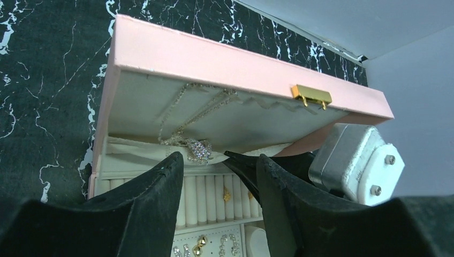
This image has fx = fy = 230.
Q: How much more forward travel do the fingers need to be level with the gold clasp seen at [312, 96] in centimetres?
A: approx. 3.1 centimetres
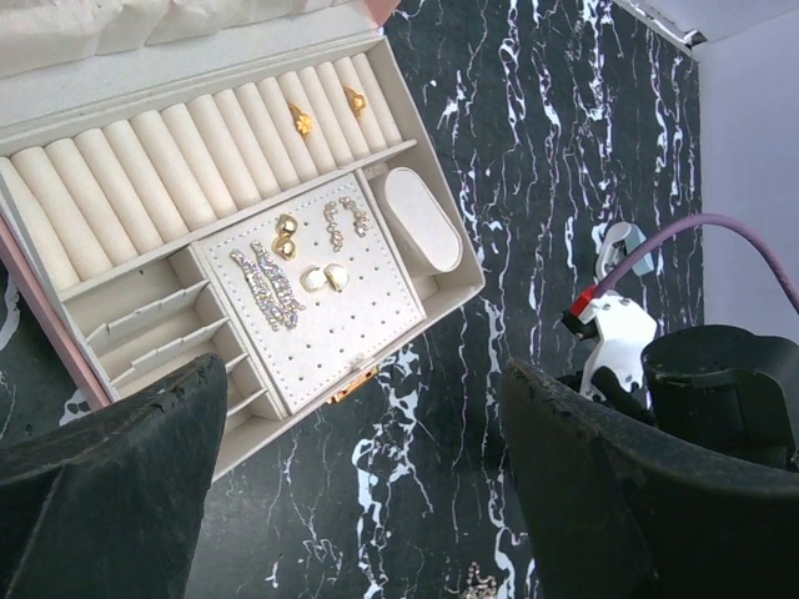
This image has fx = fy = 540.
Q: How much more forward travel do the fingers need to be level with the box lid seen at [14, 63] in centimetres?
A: approx. 11.7 centimetres
